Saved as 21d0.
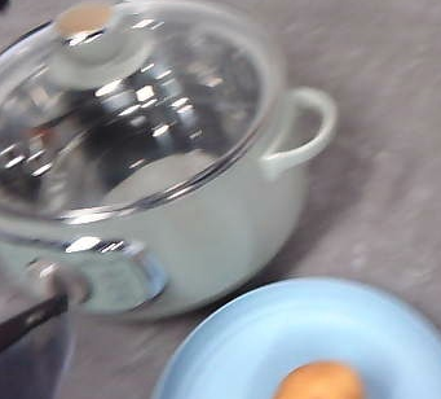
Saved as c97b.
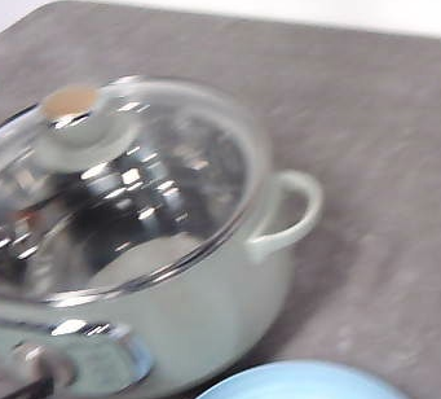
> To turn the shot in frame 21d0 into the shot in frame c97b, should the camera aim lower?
No
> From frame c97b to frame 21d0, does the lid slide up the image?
Yes
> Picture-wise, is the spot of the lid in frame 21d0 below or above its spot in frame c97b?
Above
